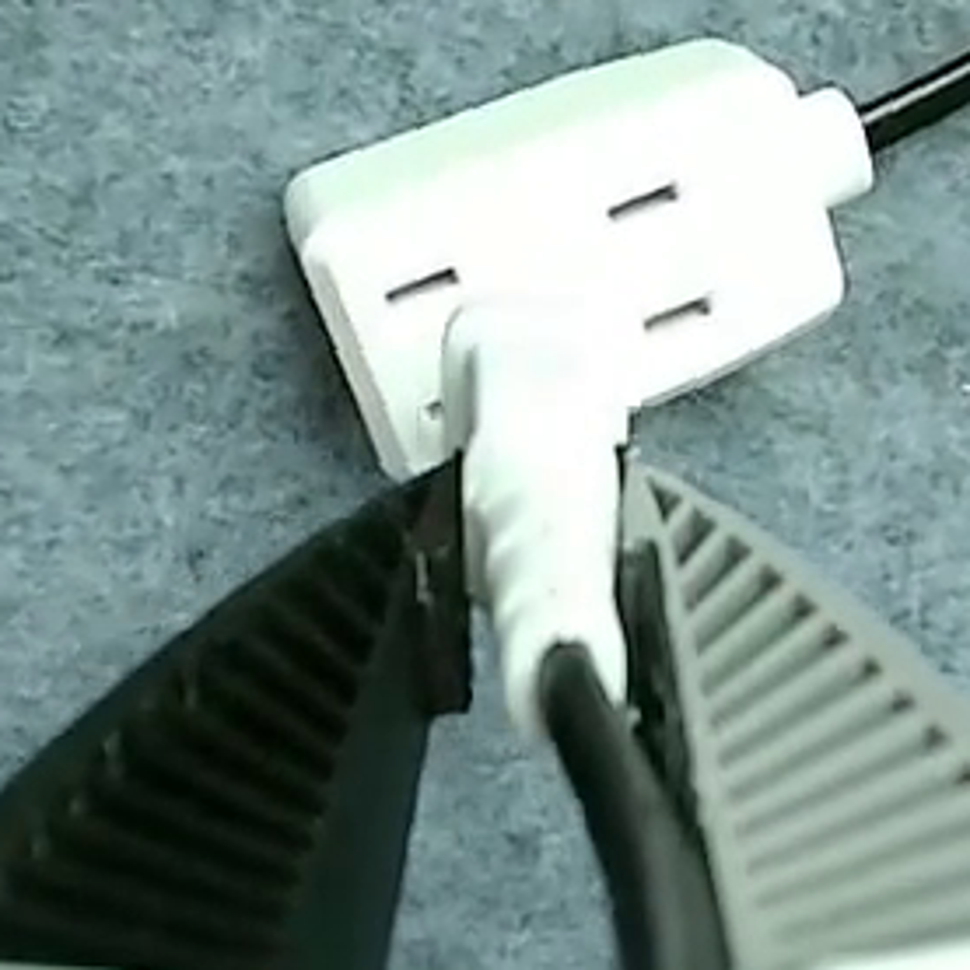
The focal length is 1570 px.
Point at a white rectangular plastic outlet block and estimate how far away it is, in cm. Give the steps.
Position in the image: (660, 187)
Opposite edges: (334, 337), (865, 148)
Apparent size = √((865 - 334)² + (337 - 148)²) = 564 px
Real size ≈ 5.6 cm
Distance from the camera = focal length × real size / apparent size = 1570 × 5.6 / 564 = 15.6 cm
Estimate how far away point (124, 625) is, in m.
0.168
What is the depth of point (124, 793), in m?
0.092
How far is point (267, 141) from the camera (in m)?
0.156
